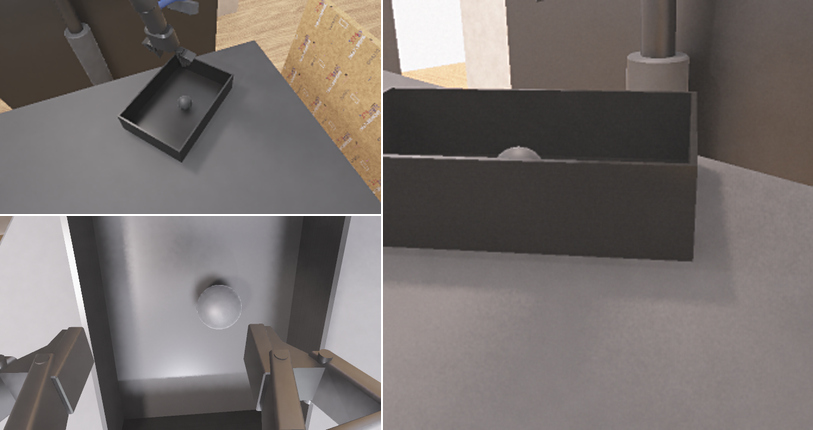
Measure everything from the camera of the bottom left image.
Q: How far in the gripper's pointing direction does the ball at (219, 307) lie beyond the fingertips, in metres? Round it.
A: 0.10 metres forward.
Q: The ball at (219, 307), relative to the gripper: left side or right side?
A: Looks like right.
